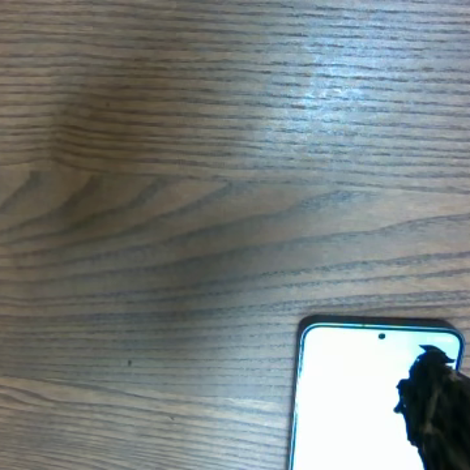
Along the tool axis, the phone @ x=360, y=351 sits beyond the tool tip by 0.094 meters.
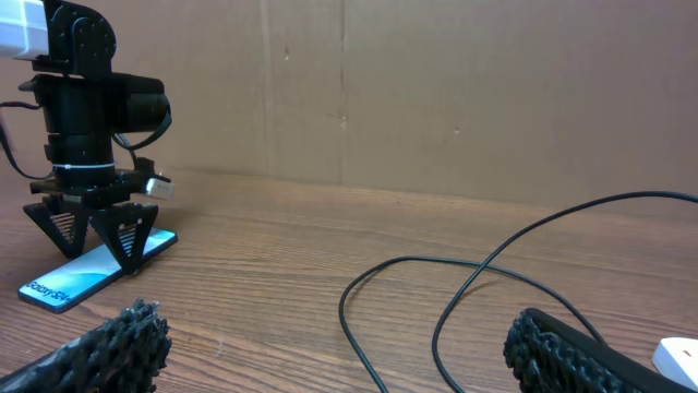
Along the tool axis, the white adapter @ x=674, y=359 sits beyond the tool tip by 0.126 meters.
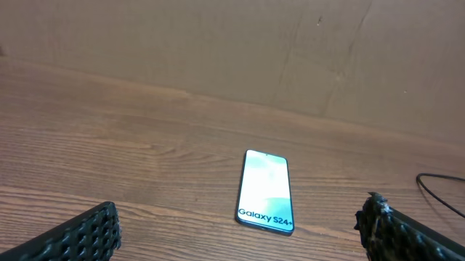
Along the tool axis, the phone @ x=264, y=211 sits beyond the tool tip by 0.155 meters.
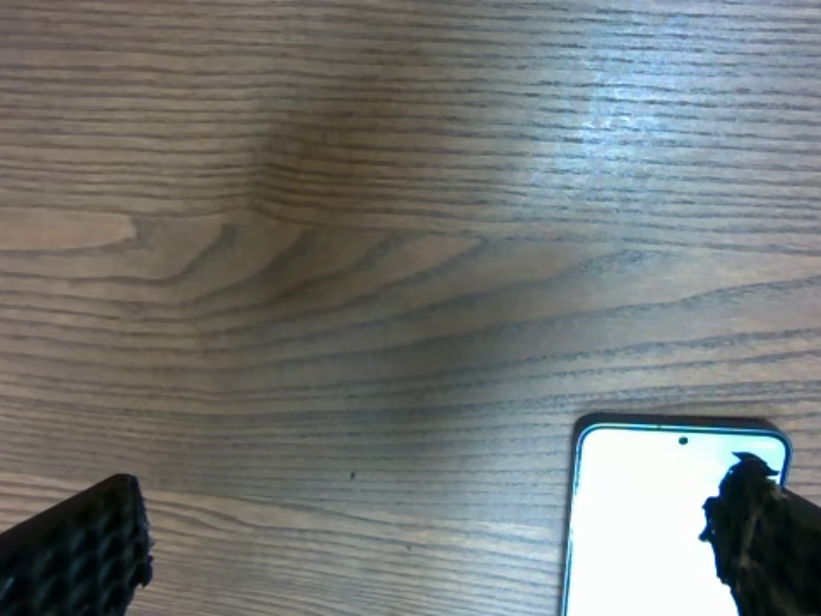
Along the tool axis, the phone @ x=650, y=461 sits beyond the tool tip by 0.094 meters.
